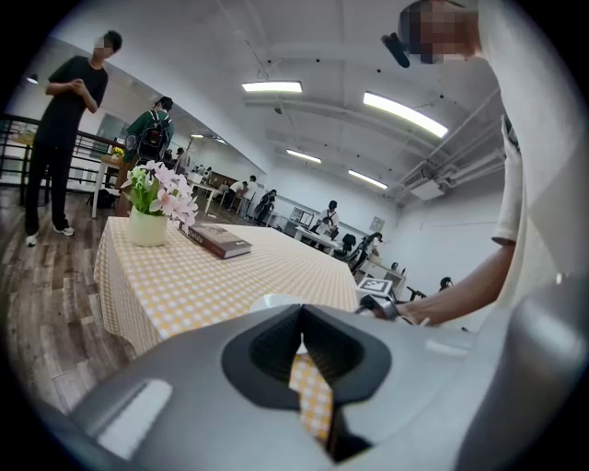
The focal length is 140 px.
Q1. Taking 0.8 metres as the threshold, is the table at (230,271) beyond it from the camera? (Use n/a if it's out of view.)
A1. No

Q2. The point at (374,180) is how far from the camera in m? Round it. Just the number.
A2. 3.5

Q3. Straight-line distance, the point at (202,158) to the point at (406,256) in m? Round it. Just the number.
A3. 8.9

